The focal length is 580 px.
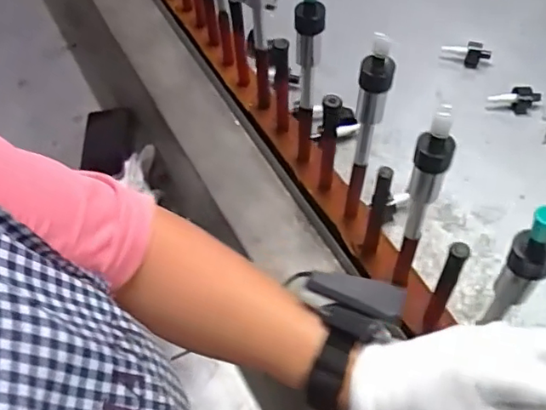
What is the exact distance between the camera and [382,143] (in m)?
0.76

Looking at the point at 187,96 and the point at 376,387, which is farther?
the point at 187,96

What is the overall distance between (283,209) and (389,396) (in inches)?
14.63

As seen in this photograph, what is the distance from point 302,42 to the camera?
563 millimetres

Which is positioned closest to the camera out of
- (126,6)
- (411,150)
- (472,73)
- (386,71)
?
(386,71)

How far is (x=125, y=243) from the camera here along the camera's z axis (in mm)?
391

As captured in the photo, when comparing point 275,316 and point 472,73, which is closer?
point 275,316

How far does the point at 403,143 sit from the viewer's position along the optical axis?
75.5cm

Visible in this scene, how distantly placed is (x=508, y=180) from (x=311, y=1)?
0.35 meters

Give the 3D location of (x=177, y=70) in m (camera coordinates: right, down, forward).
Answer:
(-0.140, -0.197, 0.840)

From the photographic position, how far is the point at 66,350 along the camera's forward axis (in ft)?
0.90

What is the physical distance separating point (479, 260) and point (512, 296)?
0.24m

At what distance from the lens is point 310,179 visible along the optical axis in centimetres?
70.6

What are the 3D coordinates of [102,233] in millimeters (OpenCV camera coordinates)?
(-112, 19, 379)

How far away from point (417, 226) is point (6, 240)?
0.36 meters

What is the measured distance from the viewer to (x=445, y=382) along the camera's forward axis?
1.119 ft

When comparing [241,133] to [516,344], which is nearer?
[516,344]

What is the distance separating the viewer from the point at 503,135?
766 mm

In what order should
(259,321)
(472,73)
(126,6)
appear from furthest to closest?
(126,6)
(472,73)
(259,321)

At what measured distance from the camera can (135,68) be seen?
848 mm

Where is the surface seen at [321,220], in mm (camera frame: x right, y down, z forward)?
(58, 19, 678)

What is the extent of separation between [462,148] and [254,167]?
278 mm

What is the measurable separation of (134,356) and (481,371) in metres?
0.20
